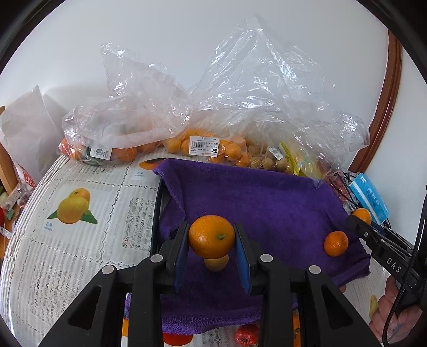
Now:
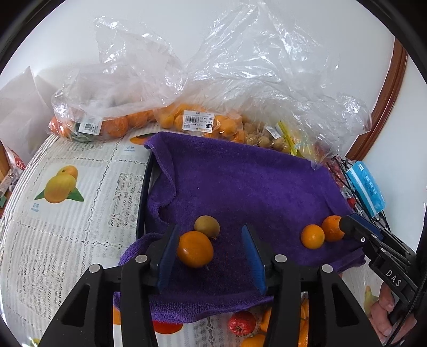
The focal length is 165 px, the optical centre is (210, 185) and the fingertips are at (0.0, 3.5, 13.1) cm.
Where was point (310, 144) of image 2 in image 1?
[312, 163]
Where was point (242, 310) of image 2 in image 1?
[248, 323]
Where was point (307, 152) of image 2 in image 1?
[309, 171]
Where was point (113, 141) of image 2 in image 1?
[122, 166]
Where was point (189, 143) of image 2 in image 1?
[196, 169]
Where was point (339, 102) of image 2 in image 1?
[337, 122]
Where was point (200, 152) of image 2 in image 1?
[206, 178]
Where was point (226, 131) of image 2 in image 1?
[231, 155]
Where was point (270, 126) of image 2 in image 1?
[273, 148]
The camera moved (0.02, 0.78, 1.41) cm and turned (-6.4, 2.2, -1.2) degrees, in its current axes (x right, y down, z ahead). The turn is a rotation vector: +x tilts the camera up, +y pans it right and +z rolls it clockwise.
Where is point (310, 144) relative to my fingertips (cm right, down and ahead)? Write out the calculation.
Same point in image 1: (312, 163)
Lens distortion: too large to triangulate
Estimated depth ≈ 24.8 cm
Right of the camera ≈ 17.9 cm
Down from the camera ≈ -7.3 cm
Offset = (right, down, depth) - fingertips = (17.9, -7.3, 24.8) - (0.0, 3.5, 13.1) = (17.9, -10.8, 11.7) cm
If I closed now, would that point be between the fingertips? no
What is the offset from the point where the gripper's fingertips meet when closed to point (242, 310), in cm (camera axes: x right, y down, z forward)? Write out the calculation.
Same point in image 1: (248, 323)
Lens distortion: too large to triangulate
Estimated depth ≈ 11.3 cm
Right of the camera ≈ 2.8 cm
Down from the camera ≈ 11.1 cm
Offset = (right, down, depth) - fingertips = (2.8, 11.1, 11.3) - (0.0, 3.5, 13.1) = (2.8, 7.6, -1.8) cm
If I closed now, would that point be between the fingertips? no
